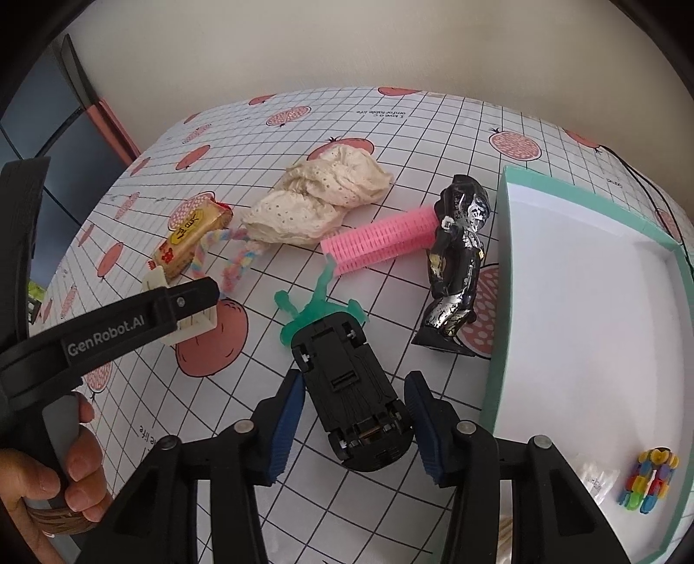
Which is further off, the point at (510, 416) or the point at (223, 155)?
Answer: The point at (223, 155).
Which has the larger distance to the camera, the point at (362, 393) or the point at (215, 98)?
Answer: The point at (215, 98).
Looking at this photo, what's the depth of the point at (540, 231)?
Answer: Roughly 16.5 centimetres.
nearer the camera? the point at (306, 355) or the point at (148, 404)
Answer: The point at (306, 355).
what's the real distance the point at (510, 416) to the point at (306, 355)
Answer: Roughly 11.6 centimetres.
